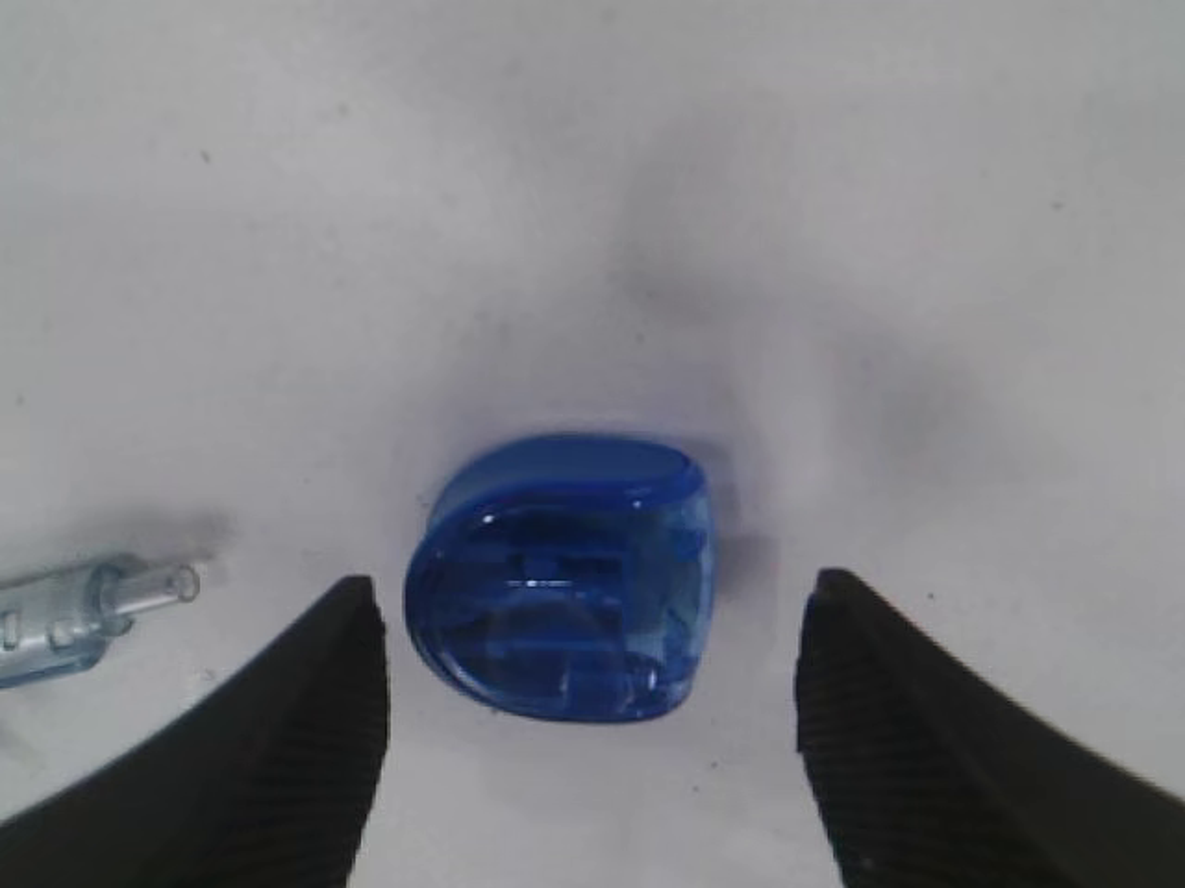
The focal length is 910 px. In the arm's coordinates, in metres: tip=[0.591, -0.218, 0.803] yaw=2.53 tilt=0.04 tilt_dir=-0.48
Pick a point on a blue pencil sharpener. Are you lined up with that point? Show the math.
Blue pencil sharpener: pixel (563, 578)
Going straight down, the gripper lands at: (587, 598)
Error right in the image: about -0.003 m
Error up in the image: about 0.005 m
Image right, in the arm's axes = (cos(yaw), sin(yaw)) = (cos(2.53), sin(2.53)) = (-0.819, 0.574)
Image up, in the arm's axes = (-sin(yaw), cos(yaw)) = (-0.574, -0.819)
Move = error right * image right + error up * image up = -0.003 * (-0.819, 0.574) + 0.005 * (-0.574, -0.819) = (0.000, -0.006) m
New position = tip + move = (0.591, -0.218) + (0.000, -0.006) = (0.591, -0.224) m
Length of the move = sqrt(0.000^2 + (-0.006)^2) = 0.006 m
Lined up (within 0.02 m)? 0.006 < 0.02, so yes
